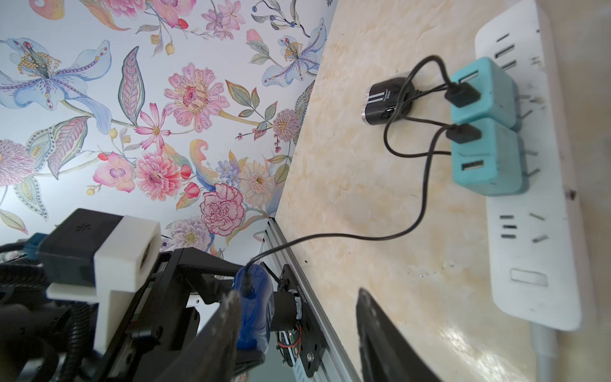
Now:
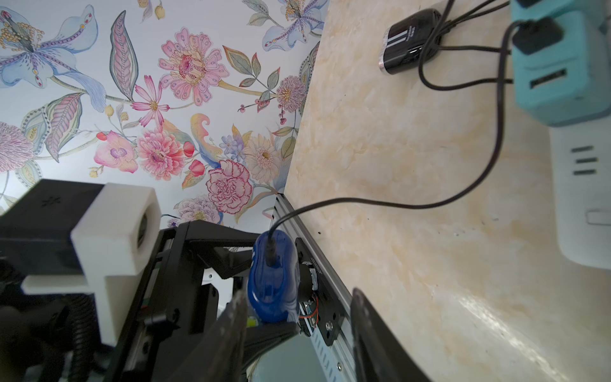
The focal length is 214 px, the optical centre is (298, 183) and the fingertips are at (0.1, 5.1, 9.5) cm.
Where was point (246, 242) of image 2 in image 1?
[230, 272]
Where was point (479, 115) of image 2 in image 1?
[441, 172]
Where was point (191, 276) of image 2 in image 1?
[178, 298]
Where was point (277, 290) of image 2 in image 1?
[247, 320]
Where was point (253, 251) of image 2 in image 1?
[234, 281]
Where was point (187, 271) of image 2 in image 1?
[175, 293]
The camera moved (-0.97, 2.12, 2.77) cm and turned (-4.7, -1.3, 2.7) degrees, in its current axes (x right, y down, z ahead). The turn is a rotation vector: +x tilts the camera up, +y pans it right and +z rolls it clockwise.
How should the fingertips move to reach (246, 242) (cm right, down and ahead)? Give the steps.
Same point in image 1: (230, 272)
Lens distortion: small, but non-square pixels can throw off triangulation
Depth ≈ 17.4 cm
Right of the camera ≈ -4.2 cm
Down from the camera ≈ 4.5 cm
From the fingertips = (right, down, depth) - fingertips = (-4.2, 4.5, 17.4) - (0.1, 5.1, 9.5) = (-4.3, -0.6, 7.9) cm
Between the fingers? no
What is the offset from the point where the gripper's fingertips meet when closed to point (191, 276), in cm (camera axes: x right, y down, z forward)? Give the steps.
Same point in image 1: (178, 298)
Lens distortion: small, but non-square pixels can throw off triangulation
Depth ≈ 16.5 cm
Right of the camera ≈ -8.3 cm
Down from the camera ≈ 6.7 cm
From the fingertips = (right, down, depth) - fingertips = (-8.3, 6.7, 16.5) - (0.1, 5.1, 9.5) = (-8.4, 1.6, 7.0) cm
Between the fingers? no
